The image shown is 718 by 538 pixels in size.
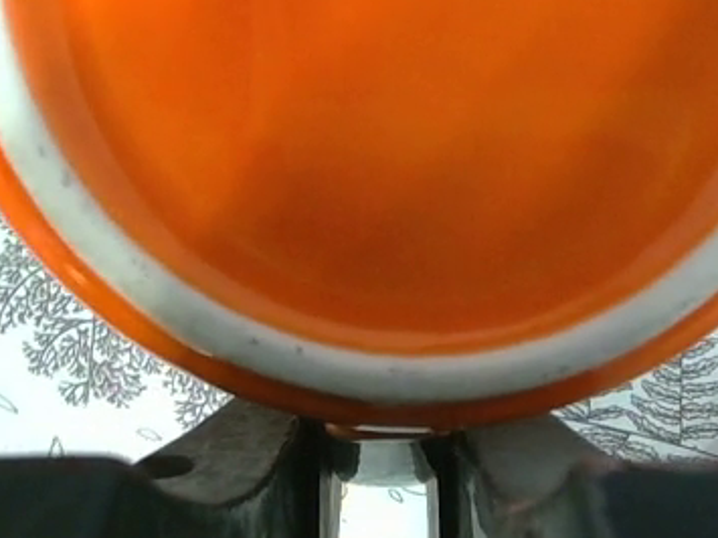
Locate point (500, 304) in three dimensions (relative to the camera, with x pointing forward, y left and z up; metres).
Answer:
(0.090, -0.016, -0.004)

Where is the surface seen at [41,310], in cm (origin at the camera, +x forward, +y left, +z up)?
(17.0, 6.7, -0.9)

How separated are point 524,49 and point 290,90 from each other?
27mm

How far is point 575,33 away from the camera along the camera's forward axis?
0.086m

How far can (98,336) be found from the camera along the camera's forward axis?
172 mm

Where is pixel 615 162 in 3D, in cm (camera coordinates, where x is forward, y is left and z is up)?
(8.8, -2.9, 1.2)

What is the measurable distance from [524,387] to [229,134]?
0.142ft

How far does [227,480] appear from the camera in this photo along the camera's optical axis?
72mm

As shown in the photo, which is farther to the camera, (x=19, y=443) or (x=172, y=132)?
(x=19, y=443)

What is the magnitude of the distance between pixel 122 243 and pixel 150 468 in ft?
0.077

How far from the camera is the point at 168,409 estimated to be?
178 millimetres

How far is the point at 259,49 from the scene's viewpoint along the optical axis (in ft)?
0.288

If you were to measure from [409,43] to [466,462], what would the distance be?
1.79 inches

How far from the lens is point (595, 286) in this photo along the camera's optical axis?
0.088 m

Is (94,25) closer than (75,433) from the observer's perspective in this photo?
Yes

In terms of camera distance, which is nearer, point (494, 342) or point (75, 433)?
point (494, 342)

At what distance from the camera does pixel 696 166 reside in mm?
86

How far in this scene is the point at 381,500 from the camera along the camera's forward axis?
7.25 inches

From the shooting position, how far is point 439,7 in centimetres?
8.7

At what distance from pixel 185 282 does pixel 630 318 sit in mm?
48

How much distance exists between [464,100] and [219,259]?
0.033 meters
